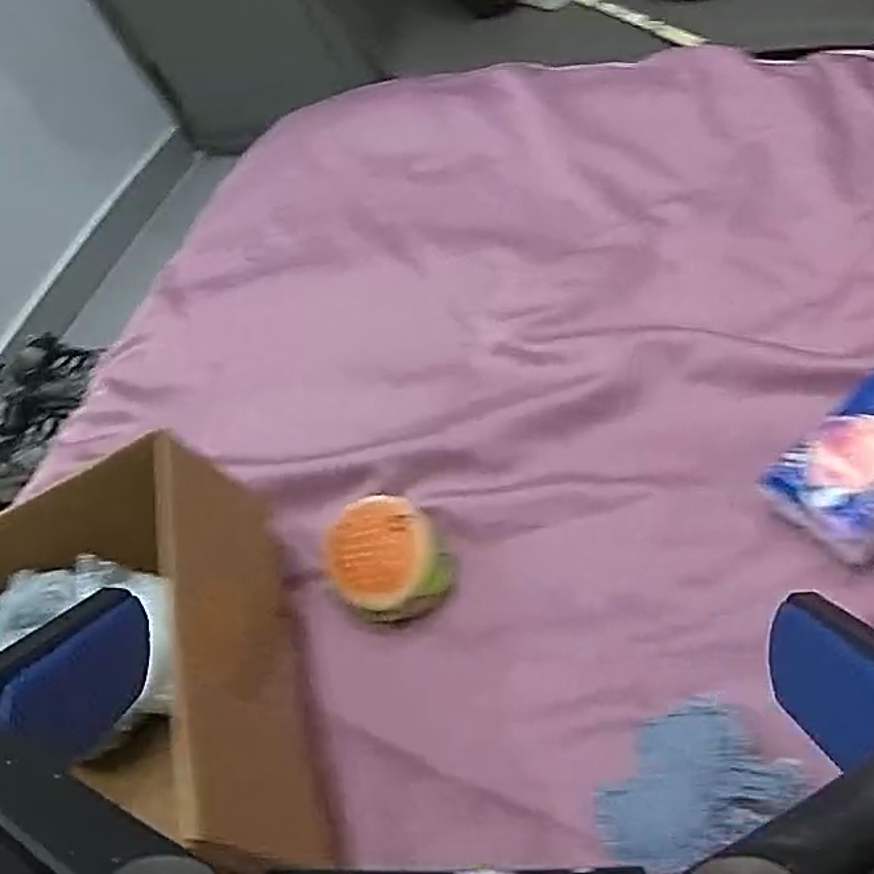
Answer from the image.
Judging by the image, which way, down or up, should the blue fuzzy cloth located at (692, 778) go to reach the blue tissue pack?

up

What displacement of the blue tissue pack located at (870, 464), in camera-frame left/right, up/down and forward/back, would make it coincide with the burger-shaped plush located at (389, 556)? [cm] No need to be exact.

17 centimeters left, then 4 centimeters down, then 7 centimeters forward

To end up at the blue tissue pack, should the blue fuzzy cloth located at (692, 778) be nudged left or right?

right

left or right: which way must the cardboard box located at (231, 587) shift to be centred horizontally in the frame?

right

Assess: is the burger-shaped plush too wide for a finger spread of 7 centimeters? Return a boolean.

false

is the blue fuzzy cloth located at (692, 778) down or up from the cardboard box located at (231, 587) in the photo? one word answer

down

